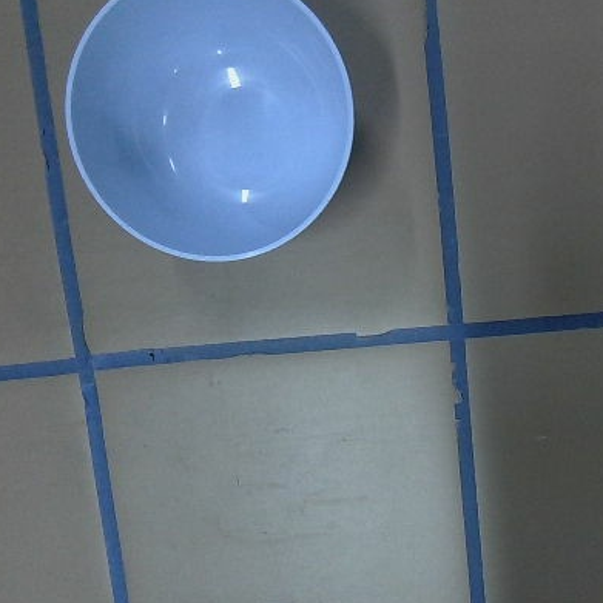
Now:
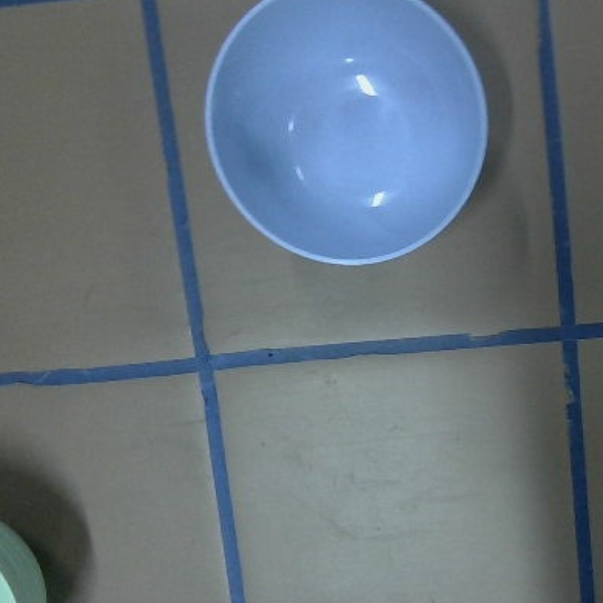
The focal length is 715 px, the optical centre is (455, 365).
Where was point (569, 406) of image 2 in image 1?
[458, 406]
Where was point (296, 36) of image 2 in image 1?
[162, 27]
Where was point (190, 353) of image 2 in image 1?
[69, 354]
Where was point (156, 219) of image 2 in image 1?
[32, 215]
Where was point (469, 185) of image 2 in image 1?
[335, 180]
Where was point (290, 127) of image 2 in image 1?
[164, 121]
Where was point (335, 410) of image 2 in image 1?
[219, 411]
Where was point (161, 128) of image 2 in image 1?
[35, 122]
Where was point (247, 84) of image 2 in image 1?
[110, 76]
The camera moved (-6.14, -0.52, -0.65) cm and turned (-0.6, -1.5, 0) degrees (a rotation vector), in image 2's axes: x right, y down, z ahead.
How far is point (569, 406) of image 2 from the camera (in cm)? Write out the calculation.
Same point in image 1: (458, 406)
Lens distortion: small
Corrected for the turn = (458, 406) rotated by (0.6, 1.5, 0) degrees = (477, 399)
Parallax in x = 477 - 569 = -92 px
Pixels from centre = 477 - 455 = 22 px
Depth = (focal length * move right - pixels from centre * move ahead) / parallax = (715 * (-6.14) - 22 * (-0.65)) / (-92) = (-4390.1 - (-14.3)) / (-92) = -4375.8 / (-92) = 47.6 cm
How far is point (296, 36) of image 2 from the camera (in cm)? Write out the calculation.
Same point in image 1: (162, 27)
Lens distortion: small
Corrected for the turn = (162, 27) rotated by (0.6, 1.5, 0) degrees = (182, 21)
Parallax in x = 182 - 296 = -114 px
Pixels from centre = 182 - 455 = -273 px
Depth = (focal length * move right - pixels from centre * move ahead) / parallax = (715 * (-6.14) - (-273) * (-0.65)) / (-114) = (-4390.1 - 177.45) / (-114) = -4567.55 / (-114) = 40.1 cm
